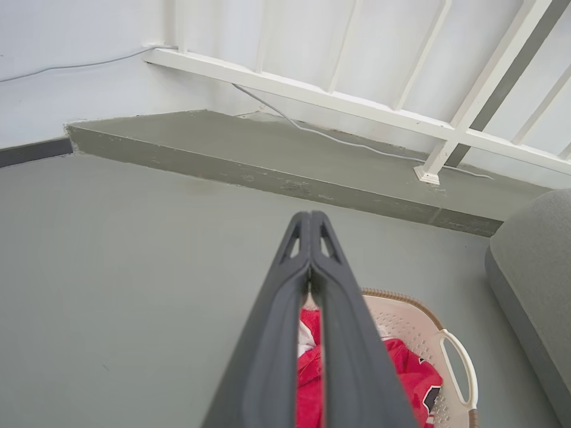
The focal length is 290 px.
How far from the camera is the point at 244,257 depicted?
0.623 meters

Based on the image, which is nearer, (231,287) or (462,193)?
(231,287)

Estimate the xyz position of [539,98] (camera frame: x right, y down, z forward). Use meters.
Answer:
(0.829, -0.378, 0.878)

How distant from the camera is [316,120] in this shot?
39.79 inches

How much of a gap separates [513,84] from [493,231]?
18.33 inches

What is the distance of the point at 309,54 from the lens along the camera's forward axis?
35.05 inches

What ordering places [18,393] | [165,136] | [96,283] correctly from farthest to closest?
[165,136], [96,283], [18,393]

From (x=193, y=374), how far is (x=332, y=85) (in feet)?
2.202

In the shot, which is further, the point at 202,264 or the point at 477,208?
the point at 477,208

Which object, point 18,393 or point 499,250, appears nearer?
point 18,393

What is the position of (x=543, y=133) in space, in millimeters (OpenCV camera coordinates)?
(904, -283, 950)

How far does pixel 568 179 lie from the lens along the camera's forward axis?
1.074 meters

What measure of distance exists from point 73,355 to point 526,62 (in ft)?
4.212

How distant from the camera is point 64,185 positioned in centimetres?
64.6

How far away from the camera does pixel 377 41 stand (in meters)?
0.850

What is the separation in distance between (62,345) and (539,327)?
0.810 m

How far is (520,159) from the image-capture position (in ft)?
2.662

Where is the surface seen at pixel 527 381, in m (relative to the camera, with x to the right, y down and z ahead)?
(0.481, 0.336, 0.548)

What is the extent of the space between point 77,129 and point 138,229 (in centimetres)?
30.5

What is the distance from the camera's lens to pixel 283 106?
973 mm

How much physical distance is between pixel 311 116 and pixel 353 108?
277 millimetres

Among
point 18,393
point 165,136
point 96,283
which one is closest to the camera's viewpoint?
point 18,393

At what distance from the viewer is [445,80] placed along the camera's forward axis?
0.909m
